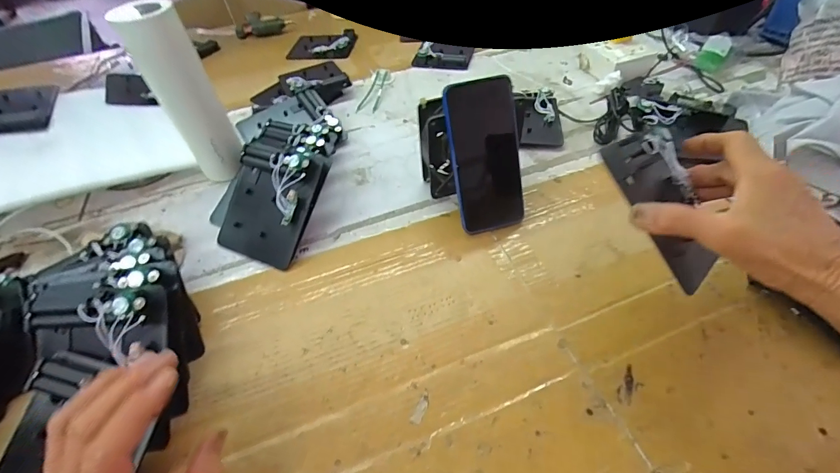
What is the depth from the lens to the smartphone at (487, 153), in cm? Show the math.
Edges: (475, 79), (498, 229)
Actual size across the line of sight ≈ 16.8 cm
Apparent size = √((498 − 475)² + (229 − 79)²) = 152 px
Focal length ≈ 380 px
Depth = focal length × actual size ÷ apparent size = 380 × 16.8 ÷ 152 = 42.0 cm
